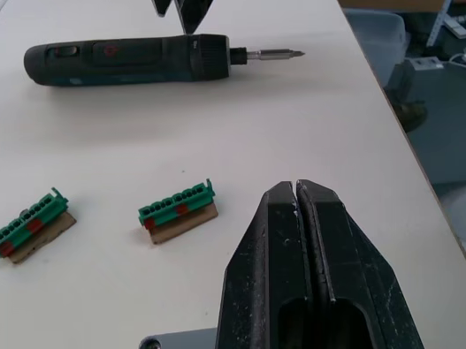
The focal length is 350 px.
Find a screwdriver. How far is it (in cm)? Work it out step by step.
Pixel: (185, 57)
Endpoints: (25, 67), (302, 52)
Apparent size = √((302 - 25)² + (67 - 52)²) = 277 px
True size ≈ 25.1 cm
Distance from the camera = focal length · true size / apparent size = 350 · 25.1 / 277 = 31.7 cm
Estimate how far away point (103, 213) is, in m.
0.233
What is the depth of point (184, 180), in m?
0.249
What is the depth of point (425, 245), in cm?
21.8
